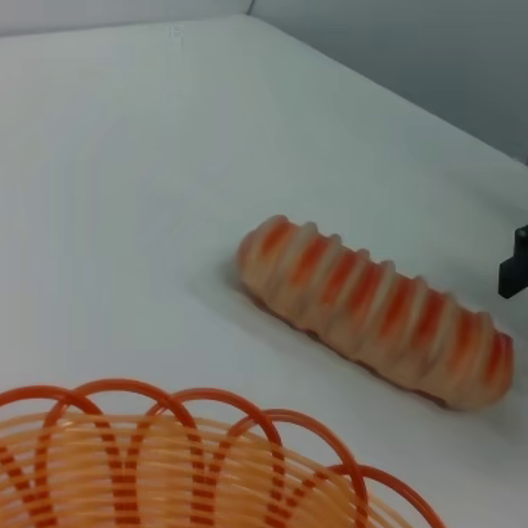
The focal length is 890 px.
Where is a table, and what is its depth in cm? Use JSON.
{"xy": [202, 100], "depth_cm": 64.3}
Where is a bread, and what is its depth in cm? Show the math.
Location: (380, 314)
Edge pixels: (240, 243), (511, 385)
Apparent span = √((511 − 240)² + (385 − 243)²) = 306 px
Actual span ≈ 14.2 cm
Depth = focal length × actual span / apparent span = 890 × 14.2 / 306 = 41.3 cm
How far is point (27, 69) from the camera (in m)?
0.569
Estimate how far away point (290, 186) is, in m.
0.575
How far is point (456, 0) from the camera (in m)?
0.812
